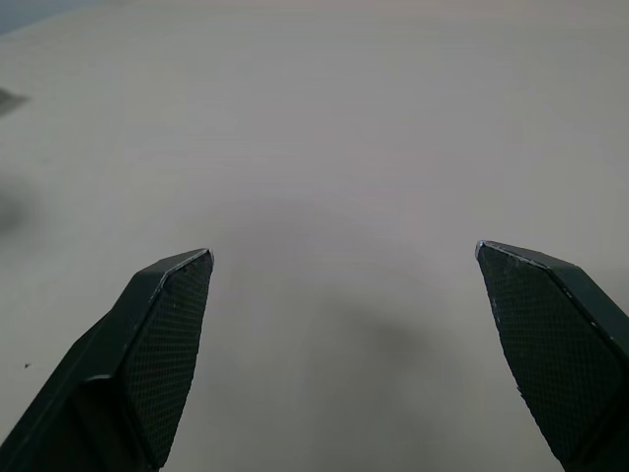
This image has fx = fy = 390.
Camera-to-spot at pixel <500, 295> range? Roughly is fine.

approx. 4 in

Camera-to-spot at pixel <610, 407> range? Roughly is fine.

approx. 2 in

Camera-to-spot at pixel <175, 338> range? Roughly is fine.

approx. 3 in

Camera-to-spot at pixel <196, 330> range? Roughly is fine.

approx. 3 in

How far would I have to move to get from the spot at pixel <500, 295> to the spot at pixel <175, 338> in a straight line? Roughly is fine.

approx. 3 in

